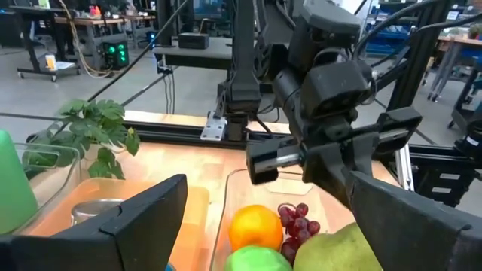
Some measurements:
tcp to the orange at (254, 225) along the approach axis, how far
15.0 cm.

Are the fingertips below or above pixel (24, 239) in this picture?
Above.

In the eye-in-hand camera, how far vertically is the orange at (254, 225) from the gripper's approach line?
Down: 14.9 cm.

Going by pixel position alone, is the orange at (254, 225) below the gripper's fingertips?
Yes.

